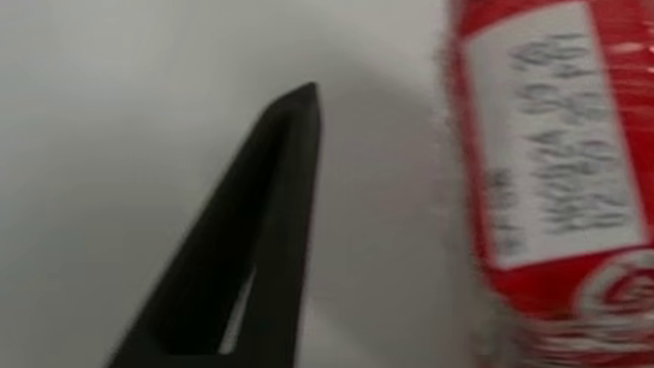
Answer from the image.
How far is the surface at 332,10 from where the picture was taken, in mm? 204 mm
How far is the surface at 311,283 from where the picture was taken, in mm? 169 mm
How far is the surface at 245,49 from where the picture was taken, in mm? 203 mm
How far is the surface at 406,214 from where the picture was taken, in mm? 171 mm
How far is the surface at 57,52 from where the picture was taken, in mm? 215 mm
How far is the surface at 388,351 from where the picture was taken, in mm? 159 mm
